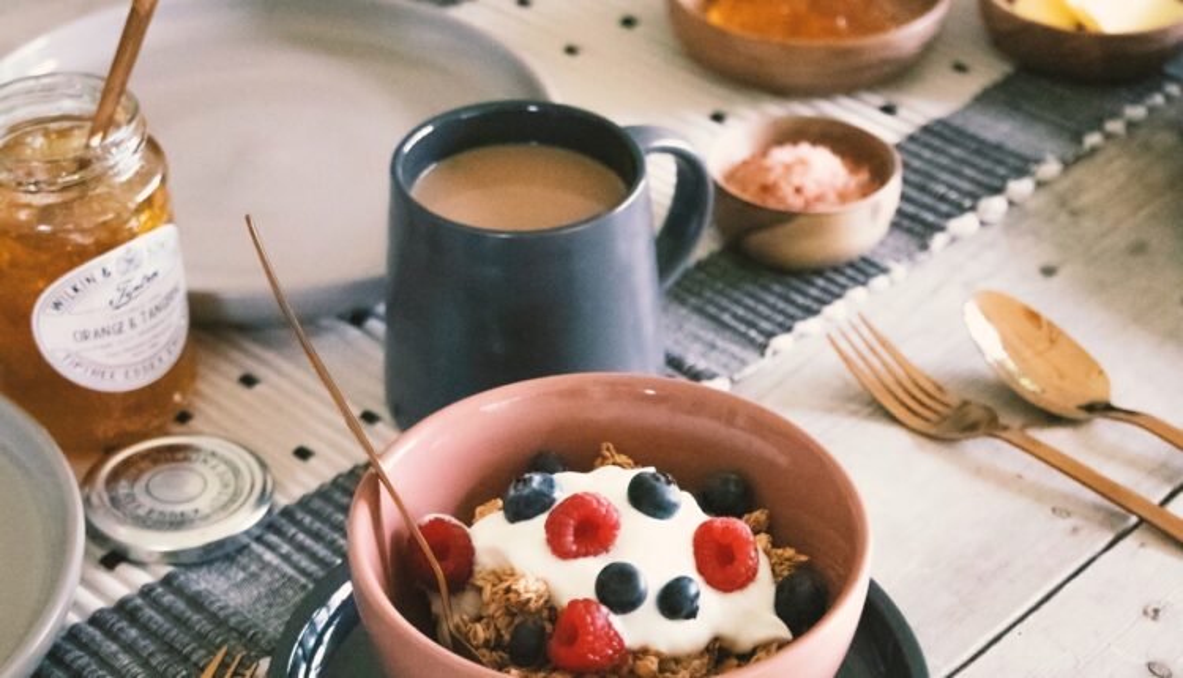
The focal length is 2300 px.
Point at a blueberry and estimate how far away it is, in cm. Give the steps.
Position in the image: (802, 599)
Edges: (794, 634), (809, 566)
Size in pixels = sqrt((809 - 794)**2 + (634 - 566)**2) = 70 px
Actual size ~ 2.0 cm
Distance = focal length * actual size / size in pixels = 2300 * 2.0 / 70 = 65.7 cm
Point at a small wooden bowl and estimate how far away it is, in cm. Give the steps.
Position in the image: (816, 224)
Edges: (715, 201), (901, 191)
Size in pixels = sqrt((901 - 715)**2 + (201 - 191)**2) = 186 px
Actual size ~ 7.1 cm
Distance = focal length * actual size / size in pixels = 2300 * 7.1 / 186 = 87.8 cm
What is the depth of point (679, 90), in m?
1.007
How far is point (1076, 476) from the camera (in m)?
0.780
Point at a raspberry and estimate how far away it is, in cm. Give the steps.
Position in the image: (584, 639)
Edges: (567, 604), (603, 669)
Size in pixels = sqrt((603 - 567)**2 + (669 - 604)**2) = 74 px
Actual size ~ 2.1 cm
Distance = focal length * actual size / size in pixels = 2300 * 2.1 / 74 = 65.3 cm
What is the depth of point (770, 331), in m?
0.853
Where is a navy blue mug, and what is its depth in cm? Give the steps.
Position in the image: (532, 271)
Edges: (387, 350), (699, 161)
Size in pixels = sqrt((699 - 387)**2 + (350 - 161)**2) = 365 px
Actual size ~ 12.0 cm
Distance = focal length * actual size / size in pixels = 2300 * 12.0 / 365 = 75.6 cm
